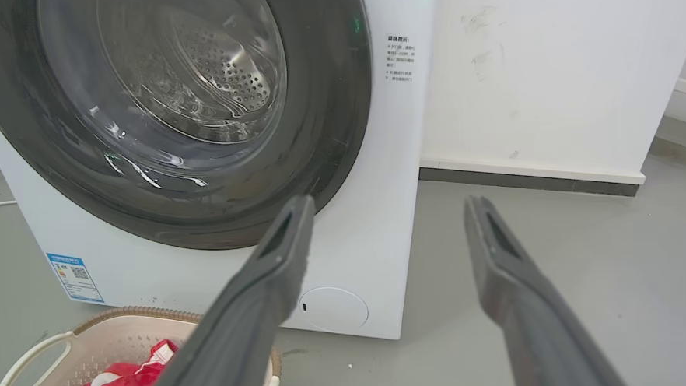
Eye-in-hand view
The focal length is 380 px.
Tell me how far into the scene the door at pixel (337, 64) sits, measured from the camera. Use a full sentence.
The range from the camera to the door at pixel (337, 64) is 0.385 m.
How far from the camera would you say point (548, 64) is? Use a full sentence.
Looking through the camera, point (548, 64) is about 0.922 m away.
Compared with point (39, 201), is point (22, 218) closer to the camera? Return a boolean.
false
farther from camera: point (316, 335) or point (600, 224)? Use a full sentence.
As for point (316, 335) and point (600, 224), the farther away is point (600, 224).
What is the depth value of point (680, 234)? Use a full sentence.
Looking through the camera, point (680, 234) is about 0.913 m away.
